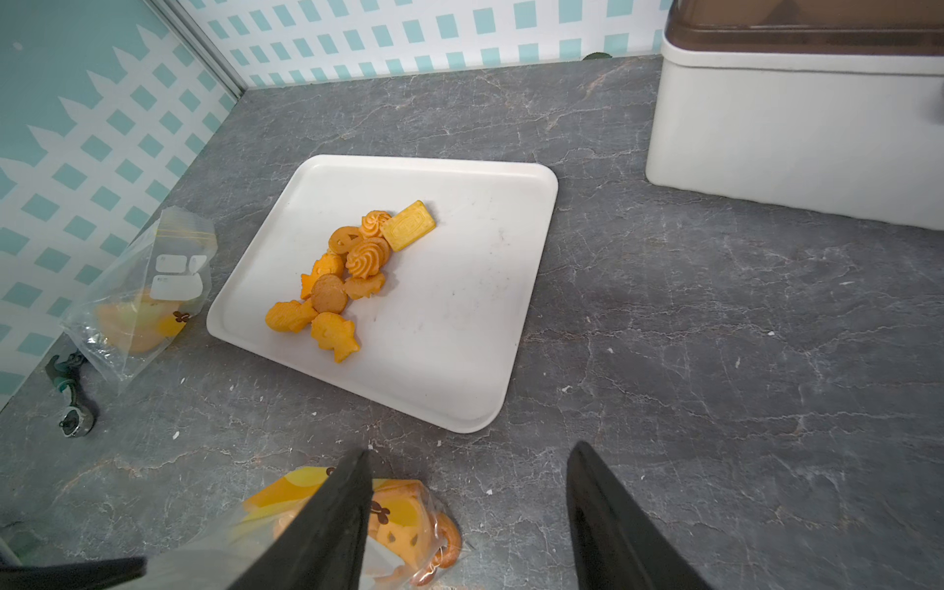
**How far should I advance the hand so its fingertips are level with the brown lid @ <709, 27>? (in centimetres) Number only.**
19.3

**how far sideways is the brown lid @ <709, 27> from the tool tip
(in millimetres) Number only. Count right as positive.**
+153

